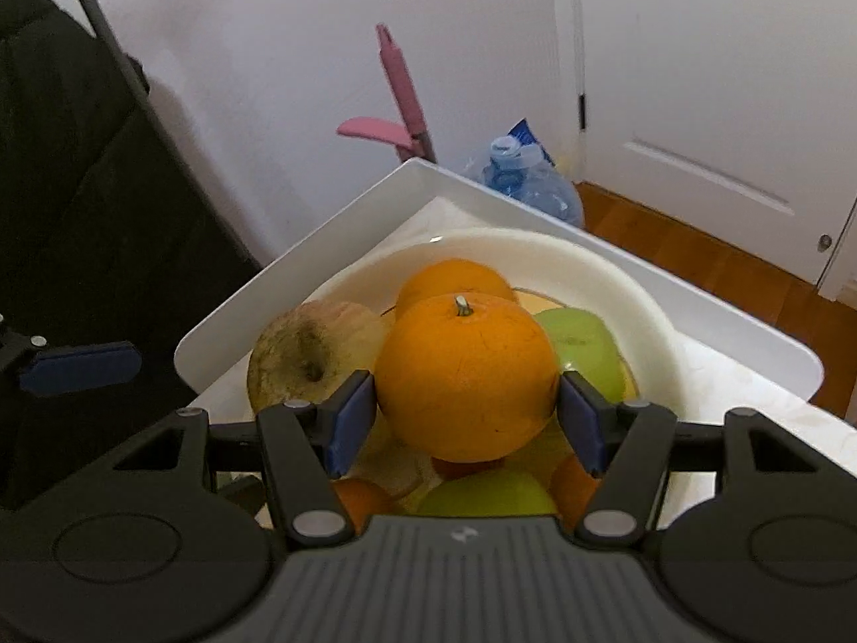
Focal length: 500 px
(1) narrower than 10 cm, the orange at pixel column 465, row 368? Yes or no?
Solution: Yes
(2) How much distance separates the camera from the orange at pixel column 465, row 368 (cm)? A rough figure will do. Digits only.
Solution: 12
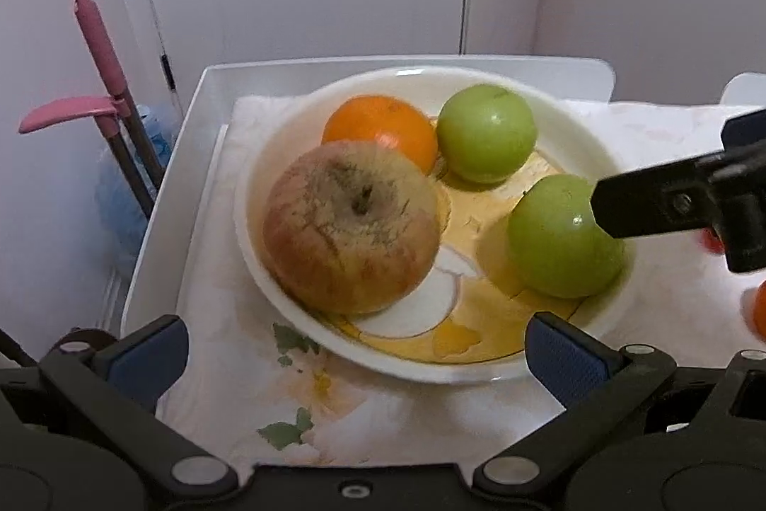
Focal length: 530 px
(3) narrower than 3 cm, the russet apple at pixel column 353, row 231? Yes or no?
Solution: No
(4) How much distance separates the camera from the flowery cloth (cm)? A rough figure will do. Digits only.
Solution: 21
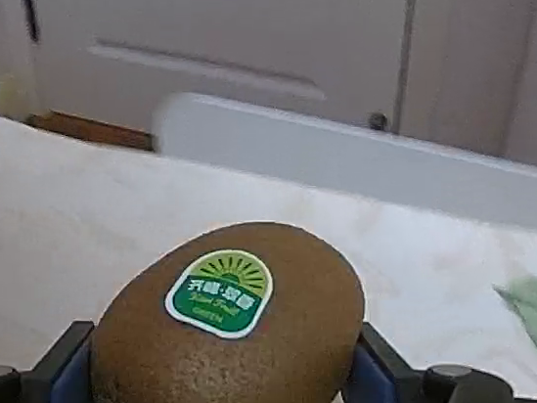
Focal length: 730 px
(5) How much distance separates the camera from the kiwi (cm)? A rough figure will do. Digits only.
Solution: 12
